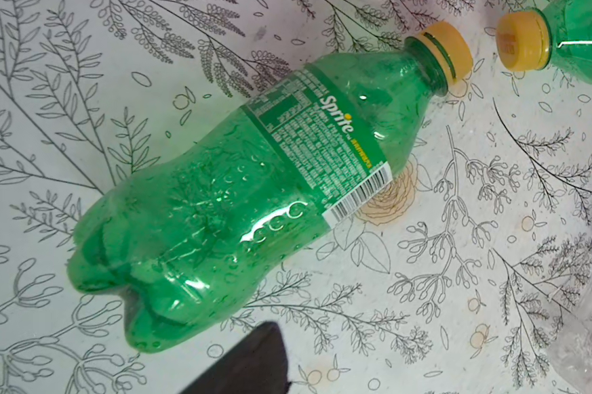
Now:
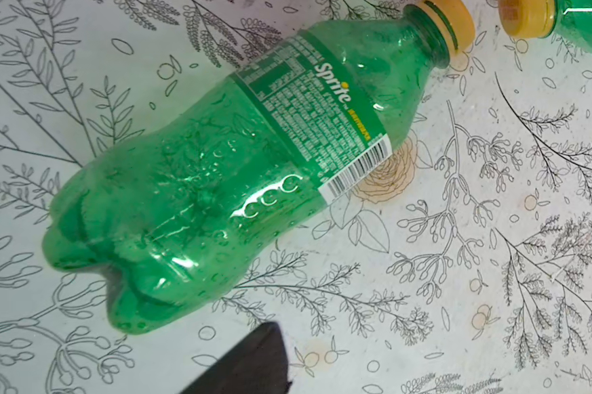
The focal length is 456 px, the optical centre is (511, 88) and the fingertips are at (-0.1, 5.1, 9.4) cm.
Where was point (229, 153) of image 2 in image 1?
[240, 180]
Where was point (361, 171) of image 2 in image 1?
[363, 197]
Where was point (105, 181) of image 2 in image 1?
[125, 208]
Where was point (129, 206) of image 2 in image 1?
[145, 230]
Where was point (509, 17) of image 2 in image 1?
[506, 51]
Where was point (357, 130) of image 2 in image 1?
[359, 158]
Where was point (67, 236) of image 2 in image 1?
[89, 260]
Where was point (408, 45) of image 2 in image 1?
[409, 75]
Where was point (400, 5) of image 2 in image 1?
[401, 36]
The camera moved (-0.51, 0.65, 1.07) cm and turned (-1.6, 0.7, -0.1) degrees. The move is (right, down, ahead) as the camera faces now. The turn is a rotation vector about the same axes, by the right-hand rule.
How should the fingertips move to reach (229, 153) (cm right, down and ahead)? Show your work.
Same point in image 1: (240, 180)
Lens distortion: small, but non-square pixels can throw off triangulation
Estimated depth ≈ 15.3 cm
Right of the camera ≈ -9.4 cm
Down from the camera ≈ 2.0 cm
Offset = (right, down, depth) − fingertips = (-9.4, 2.0, 15.3) − (-0.1, 5.1, 9.4) = (-9.3, -3.1, 5.9) cm
Between the fingers? no
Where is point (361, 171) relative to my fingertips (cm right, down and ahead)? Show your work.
Same point in image 1: (363, 197)
Lens distortion: small, but non-square pixels can throw off triangulation
Estimated depth ≈ 18.1 cm
Right of the camera ≈ -5.9 cm
Down from the camera ≈ 3.1 cm
Offset = (right, down, depth) − fingertips = (-5.9, 3.1, 18.1) − (-0.1, 5.1, 9.4) = (-5.8, -2.0, 8.7) cm
Between the fingers? no
